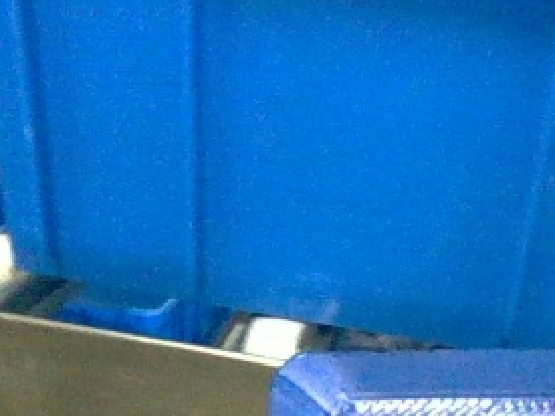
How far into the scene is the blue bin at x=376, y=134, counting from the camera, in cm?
30.5 cm
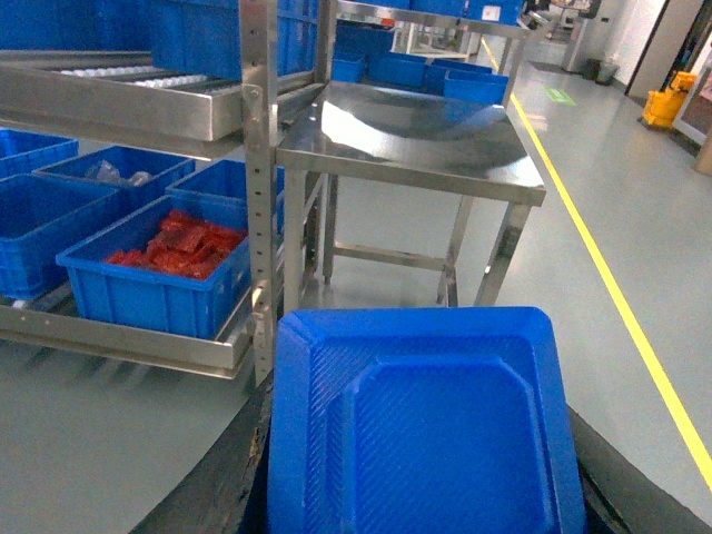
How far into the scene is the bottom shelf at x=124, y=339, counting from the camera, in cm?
104.8 cm
